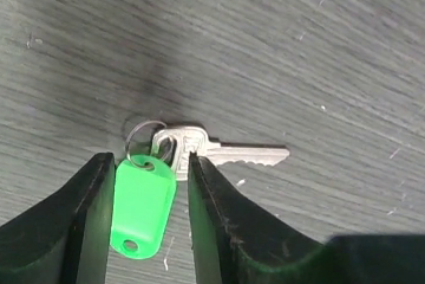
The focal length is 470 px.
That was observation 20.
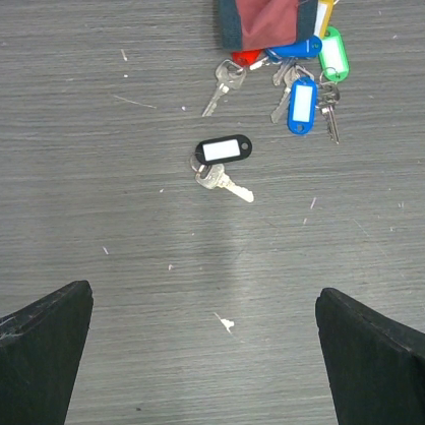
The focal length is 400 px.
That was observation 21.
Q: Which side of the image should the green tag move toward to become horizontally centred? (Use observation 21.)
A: Left
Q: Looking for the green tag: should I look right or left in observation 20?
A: Left
